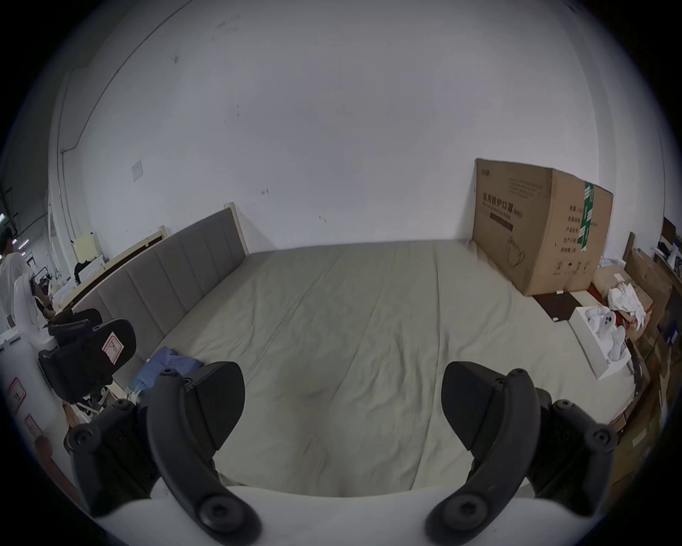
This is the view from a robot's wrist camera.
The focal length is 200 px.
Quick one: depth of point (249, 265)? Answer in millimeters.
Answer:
That's 1133 millimeters.
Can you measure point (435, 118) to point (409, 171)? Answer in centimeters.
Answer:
That's roughly 34.7 centimeters.
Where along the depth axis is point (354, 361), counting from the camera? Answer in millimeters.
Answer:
That's 493 millimeters.
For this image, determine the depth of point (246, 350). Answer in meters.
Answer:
The depth is 0.558 meters.
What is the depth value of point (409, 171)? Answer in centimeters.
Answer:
It's roughly 95.8 centimeters from the lens.
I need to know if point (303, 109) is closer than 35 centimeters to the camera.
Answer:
no
